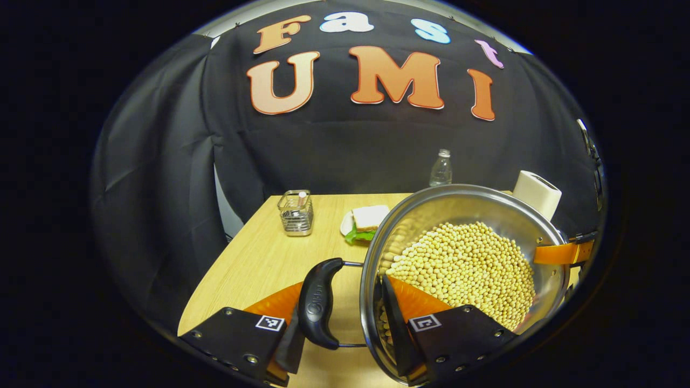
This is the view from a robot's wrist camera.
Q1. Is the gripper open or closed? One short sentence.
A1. The gripper is open, with its jaws apart.

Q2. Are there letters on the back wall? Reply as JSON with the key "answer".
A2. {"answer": "yes"}

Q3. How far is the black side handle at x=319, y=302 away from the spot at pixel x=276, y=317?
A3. Approximately 28 millimeters.

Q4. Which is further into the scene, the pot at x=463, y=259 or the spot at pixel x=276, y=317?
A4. The pot at x=463, y=259.

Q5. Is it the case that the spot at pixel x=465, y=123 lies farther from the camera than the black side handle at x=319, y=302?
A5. Yes.

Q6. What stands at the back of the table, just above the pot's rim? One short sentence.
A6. It is a clear bottle.

